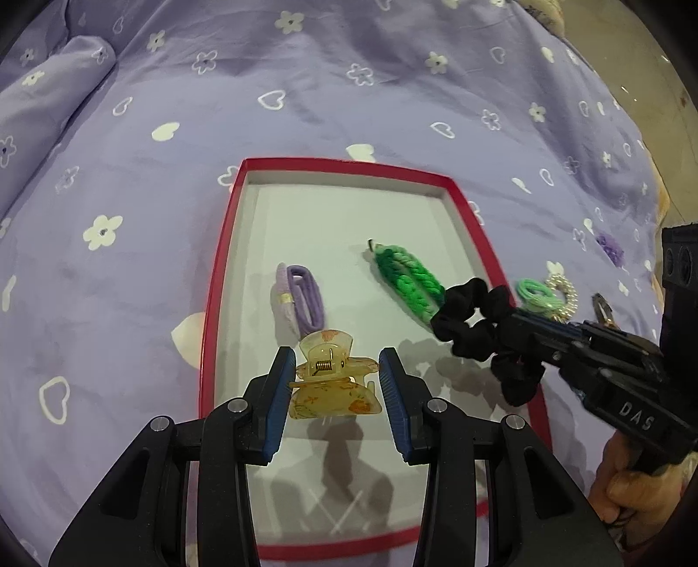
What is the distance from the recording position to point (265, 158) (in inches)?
8.54

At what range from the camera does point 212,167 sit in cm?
22.6

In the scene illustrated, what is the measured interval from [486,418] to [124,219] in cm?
33.5

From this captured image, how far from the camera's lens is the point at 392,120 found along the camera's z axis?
308 mm

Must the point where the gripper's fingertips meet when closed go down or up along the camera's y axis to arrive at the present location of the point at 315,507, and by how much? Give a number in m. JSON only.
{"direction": "down", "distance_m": 0.088}

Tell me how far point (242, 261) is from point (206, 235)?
3.9 cm

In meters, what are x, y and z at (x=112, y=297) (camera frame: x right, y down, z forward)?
(-0.165, 0.008, 0.148)

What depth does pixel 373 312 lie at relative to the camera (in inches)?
7.29

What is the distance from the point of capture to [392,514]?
0.378 ft

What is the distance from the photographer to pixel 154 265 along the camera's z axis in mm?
168

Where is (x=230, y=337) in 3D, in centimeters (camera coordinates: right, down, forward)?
(-6.6, 3.1, 15.7)

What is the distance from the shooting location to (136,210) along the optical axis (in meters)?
0.187

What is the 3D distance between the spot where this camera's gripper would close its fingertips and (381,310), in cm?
6.7

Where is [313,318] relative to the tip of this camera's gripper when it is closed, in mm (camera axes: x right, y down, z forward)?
(-15, -15, 36)

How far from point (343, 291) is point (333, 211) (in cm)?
7.9

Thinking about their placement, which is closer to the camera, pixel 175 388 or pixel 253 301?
pixel 175 388

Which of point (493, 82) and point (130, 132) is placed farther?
point (493, 82)

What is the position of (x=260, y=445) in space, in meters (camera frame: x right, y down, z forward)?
(-0.022, 0.046, 0.066)

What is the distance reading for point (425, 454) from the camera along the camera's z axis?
64 mm

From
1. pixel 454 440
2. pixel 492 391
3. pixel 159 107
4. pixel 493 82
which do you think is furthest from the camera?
pixel 493 82

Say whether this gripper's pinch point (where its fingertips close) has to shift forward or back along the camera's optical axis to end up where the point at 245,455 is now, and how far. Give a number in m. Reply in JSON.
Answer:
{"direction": "back", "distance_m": 0.066}

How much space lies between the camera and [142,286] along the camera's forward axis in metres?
0.158

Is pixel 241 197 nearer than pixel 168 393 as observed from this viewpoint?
No

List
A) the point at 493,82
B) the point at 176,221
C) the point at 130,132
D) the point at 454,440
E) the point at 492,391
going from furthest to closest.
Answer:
the point at 493,82 → the point at 130,132 → the point at 176,221 → the point at 492,391 → the point at 454,440

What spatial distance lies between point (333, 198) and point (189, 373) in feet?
0.606

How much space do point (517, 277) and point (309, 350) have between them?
0.231 metres

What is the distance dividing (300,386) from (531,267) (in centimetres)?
27.8
